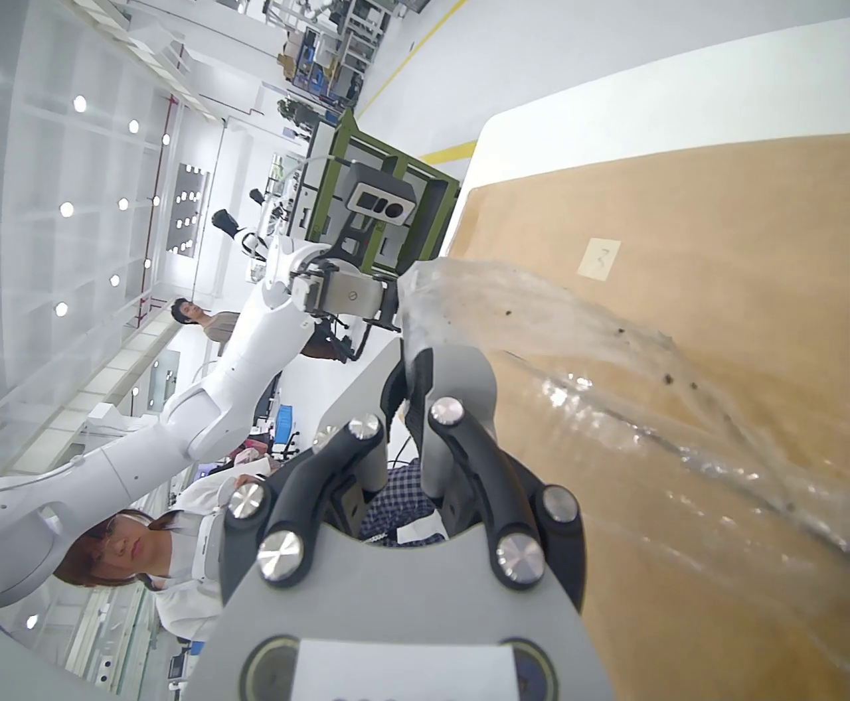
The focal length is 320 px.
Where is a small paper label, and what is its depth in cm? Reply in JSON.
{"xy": [600, 254], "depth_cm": 15.8}
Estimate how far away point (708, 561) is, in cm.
9.5
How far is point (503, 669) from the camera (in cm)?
4.2
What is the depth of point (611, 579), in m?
0.123
